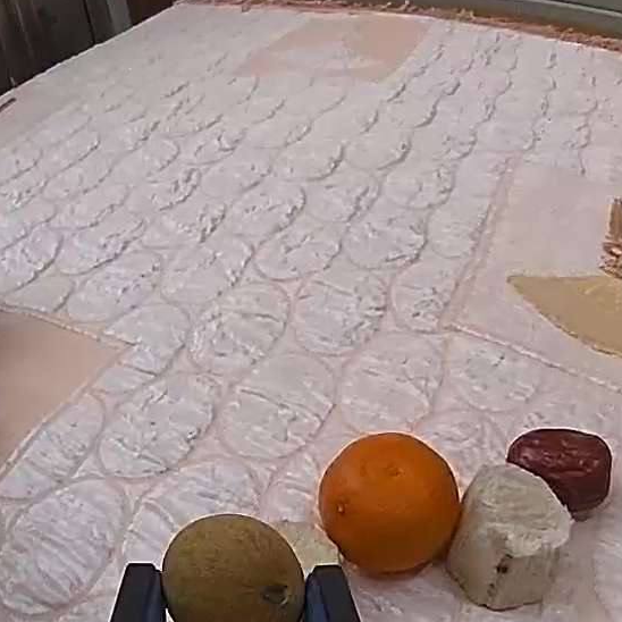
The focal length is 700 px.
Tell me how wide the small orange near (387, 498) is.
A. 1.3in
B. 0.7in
A. 1.3in
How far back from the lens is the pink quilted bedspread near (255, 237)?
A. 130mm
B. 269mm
B. 269mm
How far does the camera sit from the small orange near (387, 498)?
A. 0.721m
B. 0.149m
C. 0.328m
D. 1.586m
B. 0.149m
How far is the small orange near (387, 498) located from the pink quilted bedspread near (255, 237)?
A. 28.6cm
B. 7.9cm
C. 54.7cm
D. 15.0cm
D. 15.0cm
